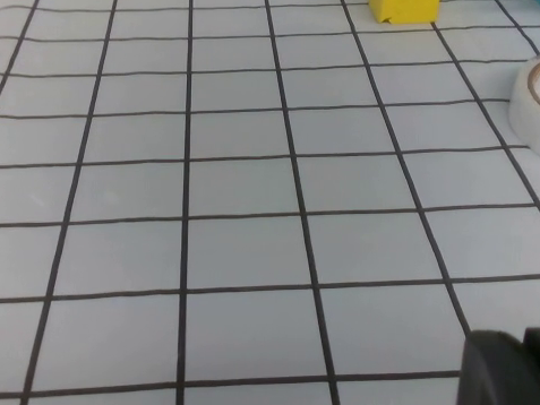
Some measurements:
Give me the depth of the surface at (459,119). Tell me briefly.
That's 35.5 cm.

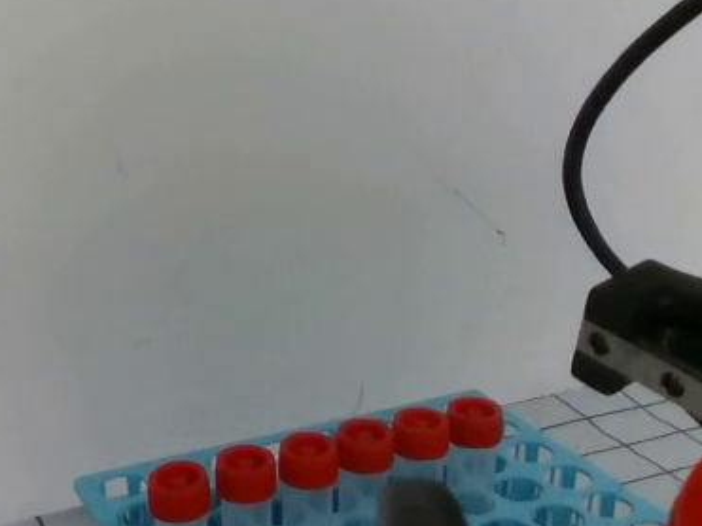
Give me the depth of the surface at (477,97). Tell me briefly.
That's 75.4 cm.

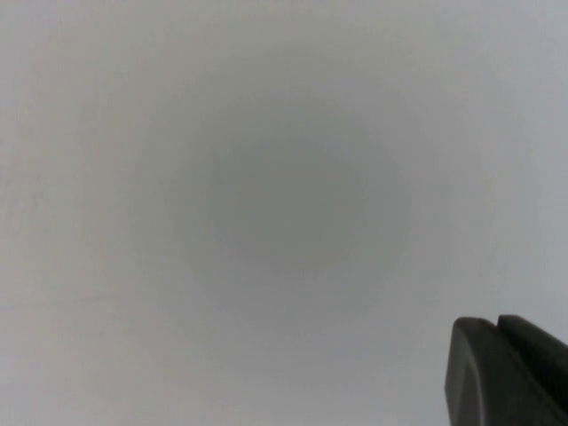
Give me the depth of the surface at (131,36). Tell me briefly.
That's 41.1 cm.

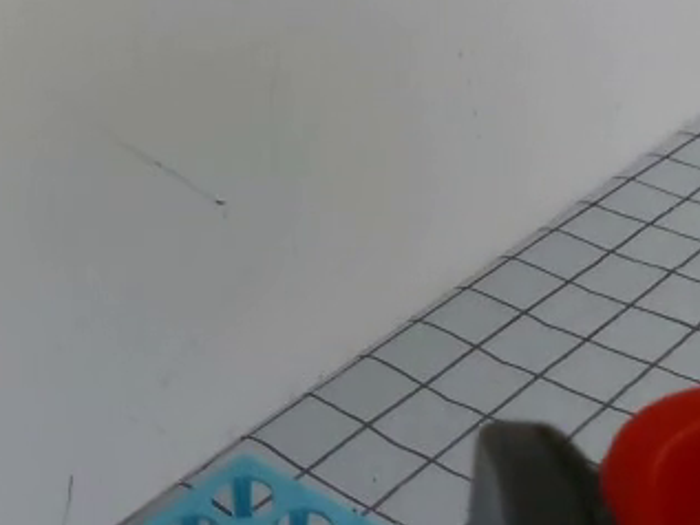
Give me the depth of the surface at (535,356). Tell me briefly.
That's 67.8 cm.

